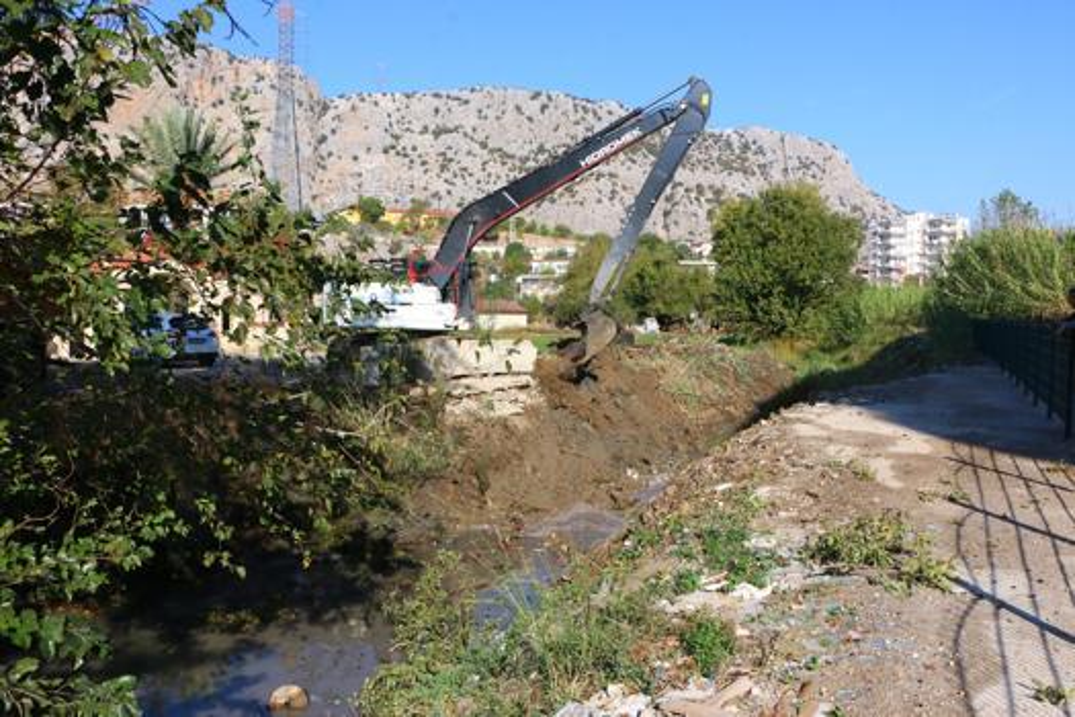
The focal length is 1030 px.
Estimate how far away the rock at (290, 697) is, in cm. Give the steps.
Opposite edges: (267, 699), (308, 697)
Actual size ≈ 35.0 cm
Apparent size = sqrt((308 - 267)^2 + (699 - 697)^2) = 41 px
Depth = focal length * actual size / apparent size = 1030 * 35.0 / 41 = 879.3 cm
